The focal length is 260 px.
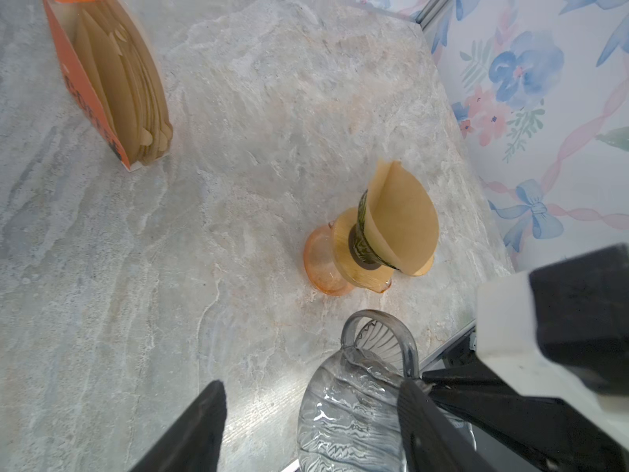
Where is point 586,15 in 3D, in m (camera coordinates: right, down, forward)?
(0.542, -0.410, 0.534)

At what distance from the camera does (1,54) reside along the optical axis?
0.294m

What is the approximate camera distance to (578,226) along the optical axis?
1.976ft

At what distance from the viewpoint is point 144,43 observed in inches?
10.85

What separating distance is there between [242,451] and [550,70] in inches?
34.92

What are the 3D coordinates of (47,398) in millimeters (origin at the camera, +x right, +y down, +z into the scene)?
(-251, 143, 245)

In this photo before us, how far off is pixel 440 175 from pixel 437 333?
0.337 meters

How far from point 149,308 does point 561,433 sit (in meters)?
0.349

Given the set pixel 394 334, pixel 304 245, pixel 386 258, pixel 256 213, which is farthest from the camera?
pixel 304 245

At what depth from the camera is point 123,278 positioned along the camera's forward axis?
295 mm

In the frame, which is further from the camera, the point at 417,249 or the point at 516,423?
the point at 417,249

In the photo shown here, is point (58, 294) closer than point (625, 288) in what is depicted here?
No

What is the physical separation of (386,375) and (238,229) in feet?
0.860

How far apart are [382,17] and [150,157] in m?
0.652

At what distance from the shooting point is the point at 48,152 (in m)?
0.292

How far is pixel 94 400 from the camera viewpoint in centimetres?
25.9

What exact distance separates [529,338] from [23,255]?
400 millimetres

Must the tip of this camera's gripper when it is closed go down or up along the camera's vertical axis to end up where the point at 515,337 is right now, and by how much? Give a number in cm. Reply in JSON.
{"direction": "up", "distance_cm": 2.2}

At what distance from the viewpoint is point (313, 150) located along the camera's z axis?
464 mm

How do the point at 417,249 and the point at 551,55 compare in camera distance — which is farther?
the point at 551,55

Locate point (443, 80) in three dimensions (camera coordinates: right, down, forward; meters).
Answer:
(0.378, -0.425, 0.784)

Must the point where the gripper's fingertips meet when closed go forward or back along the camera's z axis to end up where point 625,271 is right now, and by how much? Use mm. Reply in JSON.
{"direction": "back", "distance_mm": 23}

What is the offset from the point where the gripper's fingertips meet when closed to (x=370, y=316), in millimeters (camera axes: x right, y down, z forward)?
(44, 6, 111)

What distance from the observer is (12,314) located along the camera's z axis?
0.815 ft

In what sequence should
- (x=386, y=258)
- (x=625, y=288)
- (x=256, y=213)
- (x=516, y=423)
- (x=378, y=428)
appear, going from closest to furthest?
(x=625, y=288) → (x=516, y=423) → (x=378, y=428) → (x=386, y=258) → (x=256, y=213)

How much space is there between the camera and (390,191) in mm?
283

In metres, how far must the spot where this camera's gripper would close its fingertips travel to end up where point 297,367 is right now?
0.291
